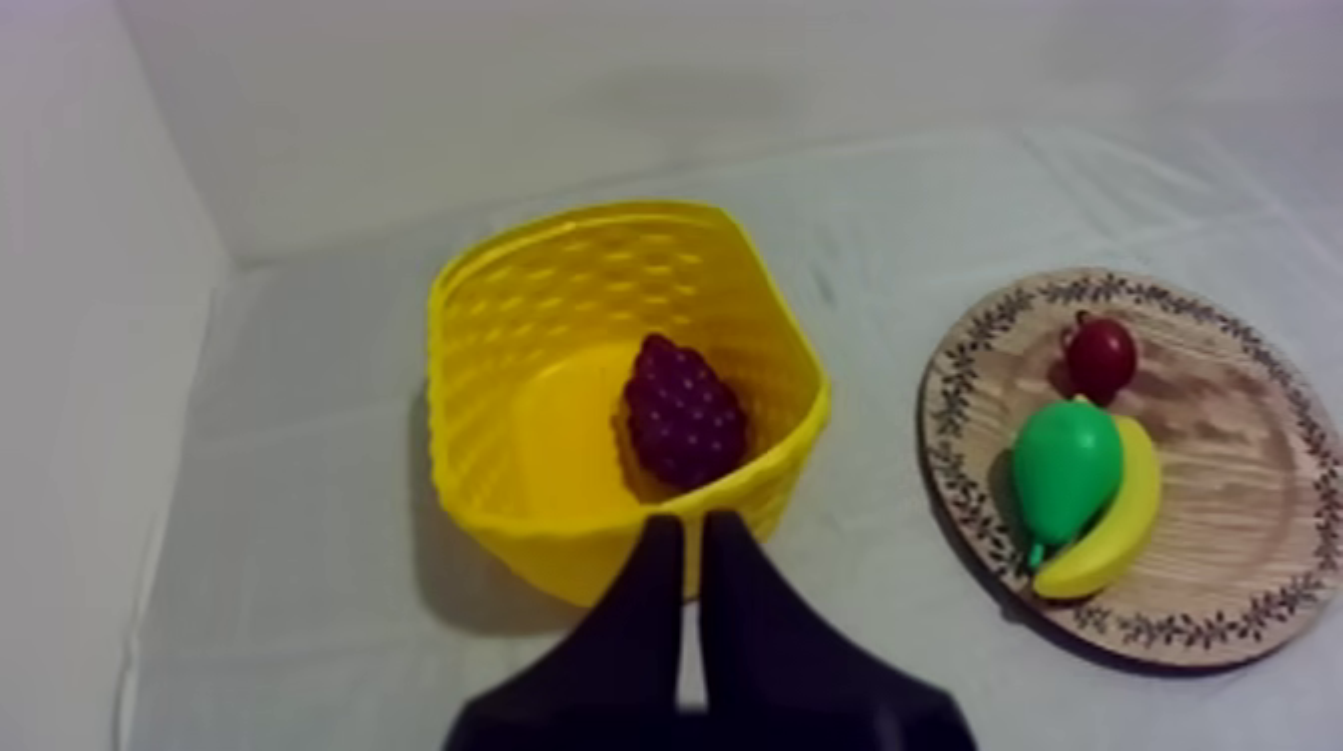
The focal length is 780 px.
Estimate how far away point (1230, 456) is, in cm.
41.9
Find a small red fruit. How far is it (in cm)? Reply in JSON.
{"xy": [1100, 356], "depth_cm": 44.2}
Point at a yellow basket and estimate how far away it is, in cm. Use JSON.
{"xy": [472, 320], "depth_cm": 47.4}
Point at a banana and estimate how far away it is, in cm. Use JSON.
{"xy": [1110, 544], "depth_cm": 35.5}
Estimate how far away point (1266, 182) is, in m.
0.62
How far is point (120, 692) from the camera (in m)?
0.38
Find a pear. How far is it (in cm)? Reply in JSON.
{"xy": [1062, 464], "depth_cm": 37.5}
